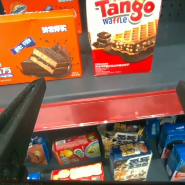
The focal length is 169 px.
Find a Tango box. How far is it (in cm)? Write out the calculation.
Location: (123, 36)
Edges: (88, 37), (156, 37)
Apparent size = 156 − 88 = 68 px
True size ≈ 10.1 cm
Depth = focal length × true size / apparent size = 169 × 10.1 / 68 = 25.1 cm
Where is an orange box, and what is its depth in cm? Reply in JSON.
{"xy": [15, 49], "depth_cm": 24.8}
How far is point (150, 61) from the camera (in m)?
0.278
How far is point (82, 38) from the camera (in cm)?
41.7
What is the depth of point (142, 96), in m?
0.256
